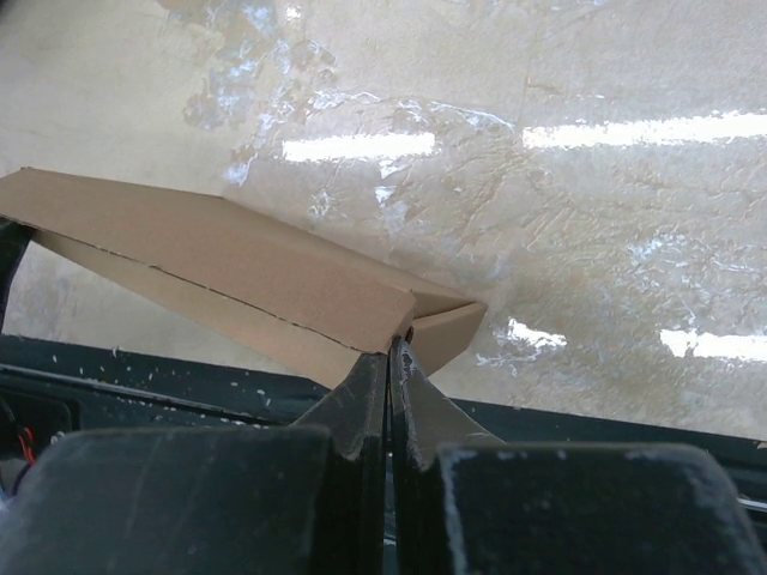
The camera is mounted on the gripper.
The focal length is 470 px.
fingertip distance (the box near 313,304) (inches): 1.1
